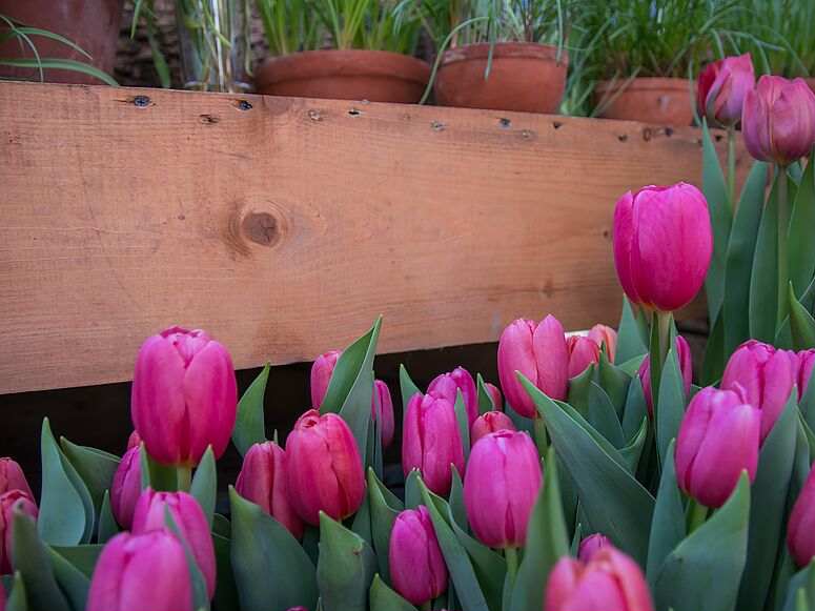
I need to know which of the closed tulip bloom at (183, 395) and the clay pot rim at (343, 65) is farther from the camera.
The clay pot rim.
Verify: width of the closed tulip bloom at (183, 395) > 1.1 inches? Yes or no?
Yes.
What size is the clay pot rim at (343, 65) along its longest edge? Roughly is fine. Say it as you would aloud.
Six inches.
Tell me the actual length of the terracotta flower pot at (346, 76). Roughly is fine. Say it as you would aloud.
Six inches.
